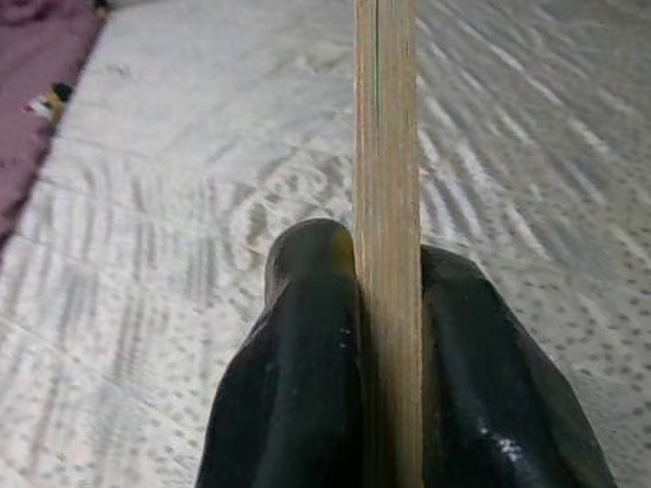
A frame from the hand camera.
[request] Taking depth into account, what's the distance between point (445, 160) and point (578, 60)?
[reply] ~12.4 inches
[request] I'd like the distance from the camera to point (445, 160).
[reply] Approximately 28.2 inches.
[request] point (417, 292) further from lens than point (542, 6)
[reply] no
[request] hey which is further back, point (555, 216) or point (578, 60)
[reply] Point (578, 60) is the more distant one.
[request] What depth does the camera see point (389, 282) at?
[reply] That's 3.0 inches.
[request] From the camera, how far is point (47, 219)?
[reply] 30.4 inches.
